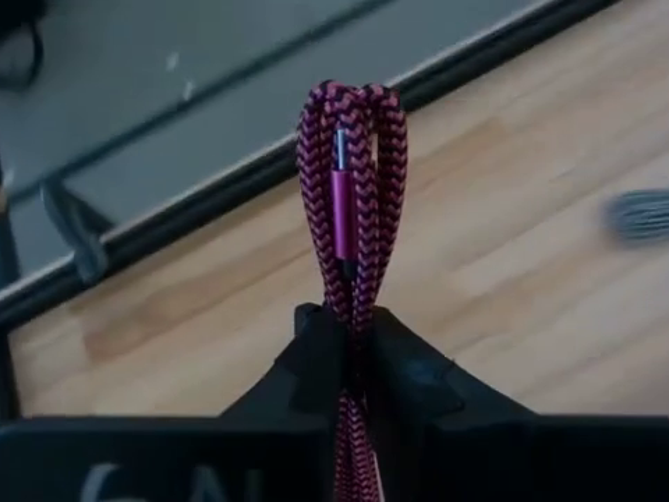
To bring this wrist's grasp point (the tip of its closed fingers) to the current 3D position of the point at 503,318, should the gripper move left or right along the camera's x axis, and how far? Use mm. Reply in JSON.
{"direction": "right", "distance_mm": 108}

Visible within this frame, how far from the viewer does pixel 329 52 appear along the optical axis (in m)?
1.551

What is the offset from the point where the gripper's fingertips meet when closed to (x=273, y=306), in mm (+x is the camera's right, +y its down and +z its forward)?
(-50, 20, 222)

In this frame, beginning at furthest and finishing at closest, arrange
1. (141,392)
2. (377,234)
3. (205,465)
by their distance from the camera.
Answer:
(141,392) > (377,234) > (205,465)

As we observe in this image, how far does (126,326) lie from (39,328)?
0.252 feet

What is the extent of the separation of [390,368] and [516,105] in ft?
1.162

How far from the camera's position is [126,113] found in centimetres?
157.0

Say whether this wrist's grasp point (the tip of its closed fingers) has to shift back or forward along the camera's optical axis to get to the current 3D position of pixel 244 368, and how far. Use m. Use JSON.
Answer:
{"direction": "forward", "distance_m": 0.207}

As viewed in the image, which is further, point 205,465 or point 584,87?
point 584,87

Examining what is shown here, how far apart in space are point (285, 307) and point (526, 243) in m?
0.178

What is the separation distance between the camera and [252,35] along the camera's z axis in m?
1.637

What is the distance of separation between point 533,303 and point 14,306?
1.296 ft

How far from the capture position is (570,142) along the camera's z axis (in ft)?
1.156

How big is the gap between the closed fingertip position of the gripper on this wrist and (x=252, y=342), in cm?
22.7

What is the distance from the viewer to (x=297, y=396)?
0.209 ft

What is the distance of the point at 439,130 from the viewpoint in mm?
373

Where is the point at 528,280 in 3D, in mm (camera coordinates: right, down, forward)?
(133, 21, 314)

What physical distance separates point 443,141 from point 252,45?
145.7 centimetres

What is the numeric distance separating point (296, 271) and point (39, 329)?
21.4cm

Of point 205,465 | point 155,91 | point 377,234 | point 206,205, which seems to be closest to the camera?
point 205,465

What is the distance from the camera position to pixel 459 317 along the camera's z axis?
0.311 meters

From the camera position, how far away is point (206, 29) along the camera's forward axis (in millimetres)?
1681

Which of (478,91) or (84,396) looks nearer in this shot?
(84,396)

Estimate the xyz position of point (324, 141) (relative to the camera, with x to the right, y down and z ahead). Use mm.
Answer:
(-2, -20, 84)

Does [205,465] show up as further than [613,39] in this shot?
No

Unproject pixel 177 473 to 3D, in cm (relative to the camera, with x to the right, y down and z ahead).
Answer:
(-1.2, 1.7, 3.4)

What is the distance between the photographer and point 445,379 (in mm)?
71
